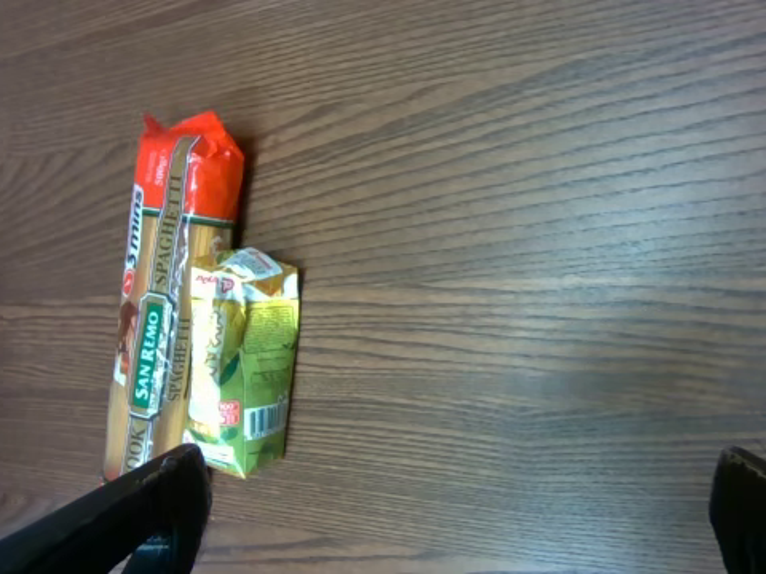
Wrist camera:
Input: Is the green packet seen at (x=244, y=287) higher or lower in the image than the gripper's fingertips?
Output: Higher.
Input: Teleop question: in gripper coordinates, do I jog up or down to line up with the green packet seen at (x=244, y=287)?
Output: Down.
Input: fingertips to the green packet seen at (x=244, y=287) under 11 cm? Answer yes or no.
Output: No.
